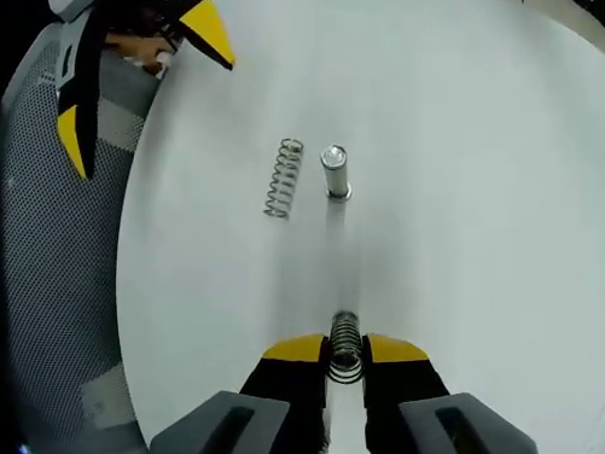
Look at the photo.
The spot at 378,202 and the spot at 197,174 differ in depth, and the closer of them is the spot at 378,202.
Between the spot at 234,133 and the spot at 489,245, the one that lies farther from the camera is the spot at 234,133.
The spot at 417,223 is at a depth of 6 inches.
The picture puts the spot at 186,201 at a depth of 7 inches.
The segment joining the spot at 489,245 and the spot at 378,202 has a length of 3 inches.
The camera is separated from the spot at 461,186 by 6 inches.
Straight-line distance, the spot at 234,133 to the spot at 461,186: 7 inches.
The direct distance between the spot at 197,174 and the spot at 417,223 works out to 6 inches.
